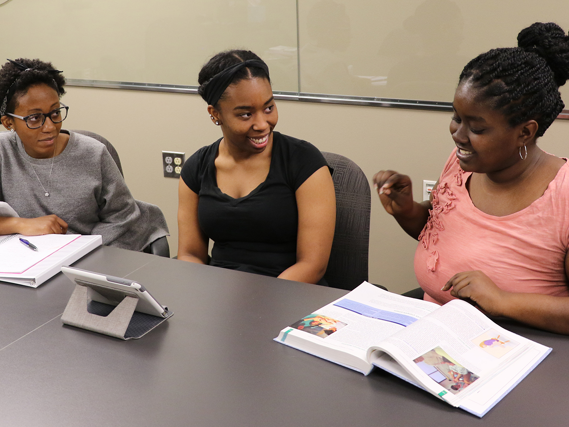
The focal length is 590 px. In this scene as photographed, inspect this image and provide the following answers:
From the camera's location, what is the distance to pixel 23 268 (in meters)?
1.54

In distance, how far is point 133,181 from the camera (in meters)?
3.36

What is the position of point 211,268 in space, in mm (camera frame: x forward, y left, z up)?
(1583, 198, -150)

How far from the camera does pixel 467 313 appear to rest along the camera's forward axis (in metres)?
1.19

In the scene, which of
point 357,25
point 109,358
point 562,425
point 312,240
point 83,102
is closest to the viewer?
point 562,425

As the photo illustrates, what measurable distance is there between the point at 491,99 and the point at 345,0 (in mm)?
1438

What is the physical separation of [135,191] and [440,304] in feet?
7.46

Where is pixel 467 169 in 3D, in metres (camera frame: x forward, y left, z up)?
(1.39, -0.43, 0.10)

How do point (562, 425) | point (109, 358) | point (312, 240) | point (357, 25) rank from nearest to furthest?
1. point (562, 425)
2. point (109, 358)
3. point (312, 240)
4. point (357, 25)

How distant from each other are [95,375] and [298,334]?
15.7 inches

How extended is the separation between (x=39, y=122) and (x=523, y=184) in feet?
4.94

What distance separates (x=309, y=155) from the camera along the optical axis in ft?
5.92

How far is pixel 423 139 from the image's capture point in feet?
8.31

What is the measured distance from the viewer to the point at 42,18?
10.9 ft

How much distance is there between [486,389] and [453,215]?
612mm

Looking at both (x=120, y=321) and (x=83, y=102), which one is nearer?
(x=120, y=321)

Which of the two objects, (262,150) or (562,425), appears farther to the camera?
(262,150)

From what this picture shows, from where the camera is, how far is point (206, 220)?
184cm

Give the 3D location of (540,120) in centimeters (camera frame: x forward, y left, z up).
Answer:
(133, -58, 21)

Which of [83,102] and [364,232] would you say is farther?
[83,102]

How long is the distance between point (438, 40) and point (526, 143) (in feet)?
3.94

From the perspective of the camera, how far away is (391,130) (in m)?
2.60

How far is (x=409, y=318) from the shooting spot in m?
1.23
